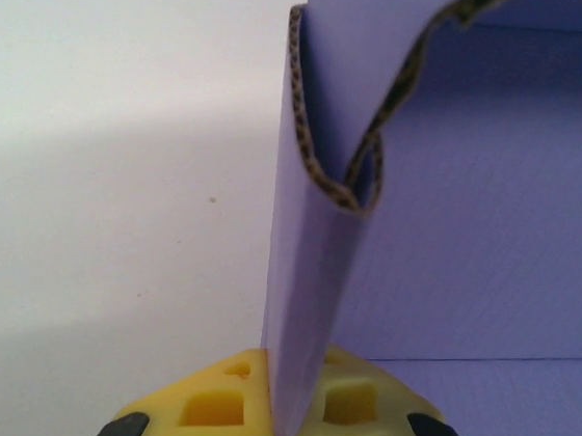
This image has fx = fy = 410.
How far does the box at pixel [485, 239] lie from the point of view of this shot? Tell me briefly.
It's about 10.0 cm away.
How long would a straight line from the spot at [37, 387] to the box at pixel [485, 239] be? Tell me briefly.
Around 12.6 cm, point to point.
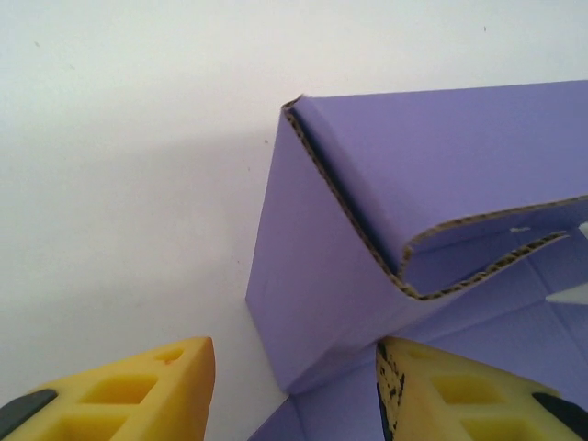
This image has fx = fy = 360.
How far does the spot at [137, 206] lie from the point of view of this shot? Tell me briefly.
It's about 16.1 cm away.
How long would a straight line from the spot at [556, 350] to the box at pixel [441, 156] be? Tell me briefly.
Around 15.4 cm, point to point.
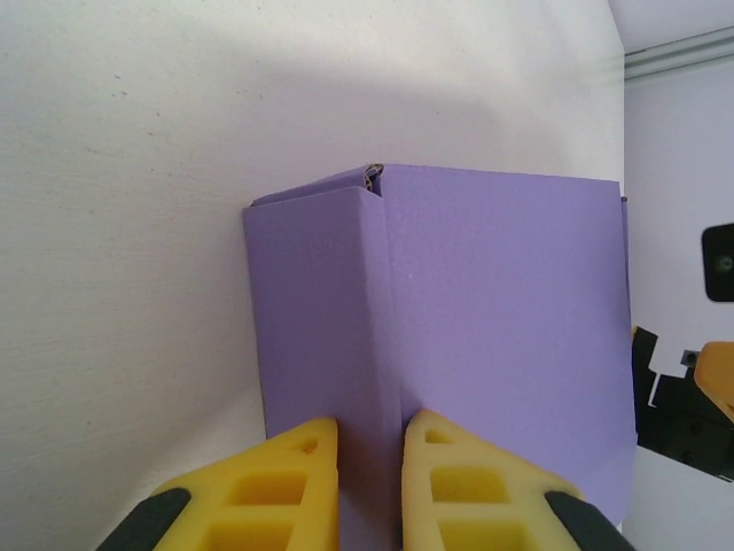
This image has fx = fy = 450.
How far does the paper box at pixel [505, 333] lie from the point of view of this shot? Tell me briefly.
It's about 11.2 cm away.
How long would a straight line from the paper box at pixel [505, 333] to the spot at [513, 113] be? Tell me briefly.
Around 18.5 cm, point to point.
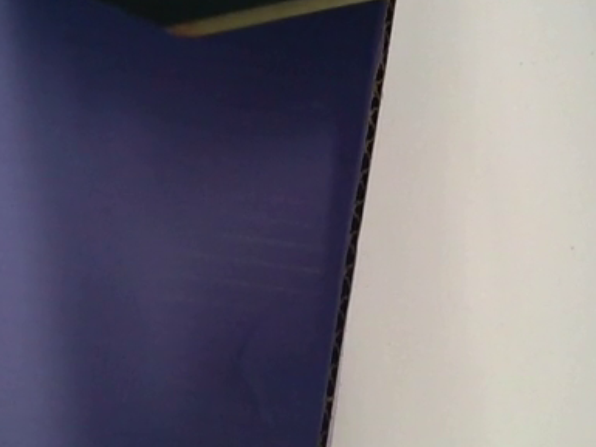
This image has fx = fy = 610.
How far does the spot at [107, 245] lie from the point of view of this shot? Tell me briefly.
It's about 14.2 cm away.
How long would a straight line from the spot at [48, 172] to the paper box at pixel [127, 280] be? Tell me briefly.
Around 3.1 cm, point to point.
